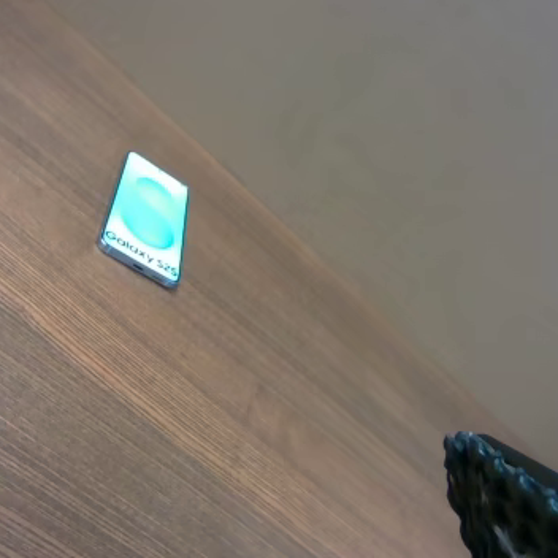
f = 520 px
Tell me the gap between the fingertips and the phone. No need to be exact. about 13in
